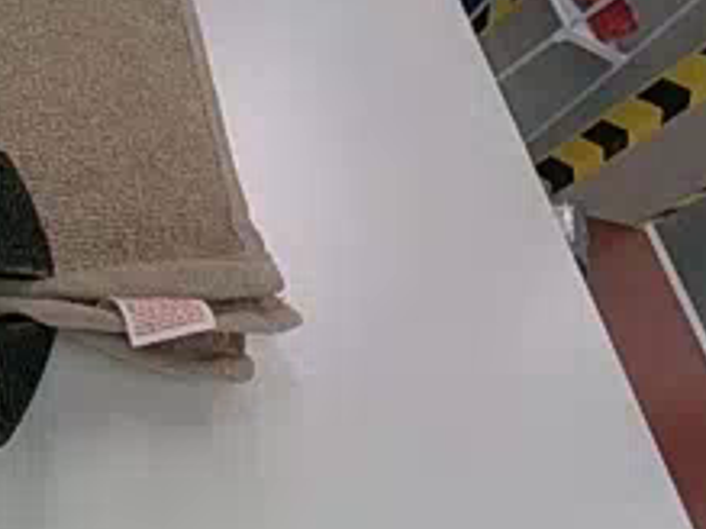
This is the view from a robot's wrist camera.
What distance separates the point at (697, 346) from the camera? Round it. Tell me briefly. The point at (697, 346) lies at roughly 272 centimeters from the camera.
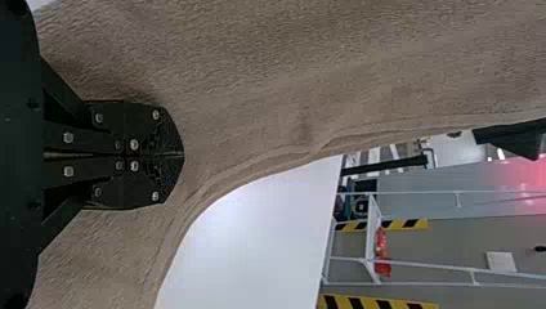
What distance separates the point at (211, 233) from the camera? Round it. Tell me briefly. The point at (211, 233) lies at roughly 27 centimeters from the camera.
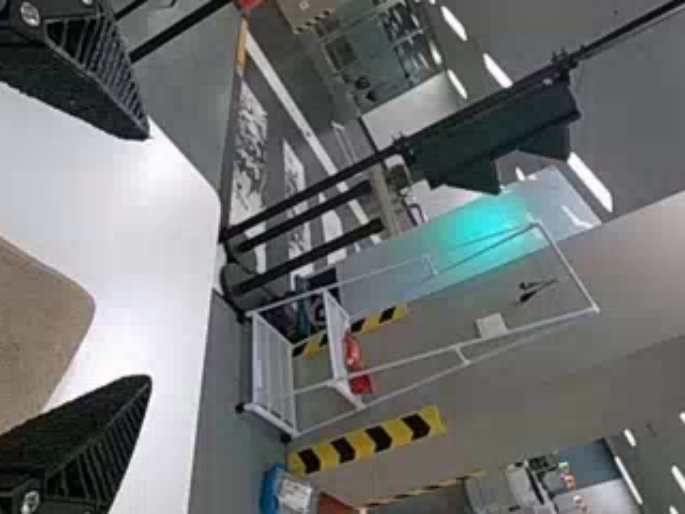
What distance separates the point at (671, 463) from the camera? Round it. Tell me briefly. The point at (671, 463) lies at roughly 707 centimeters from the camera.
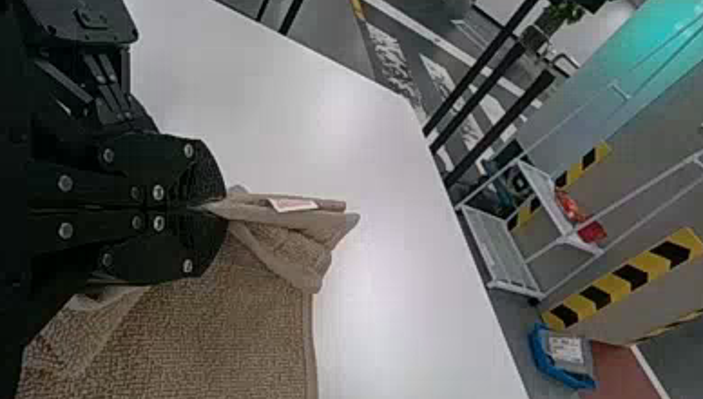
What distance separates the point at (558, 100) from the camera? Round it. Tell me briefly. The point at (558, 100) lies at roughly 242 centimeters from the camera.
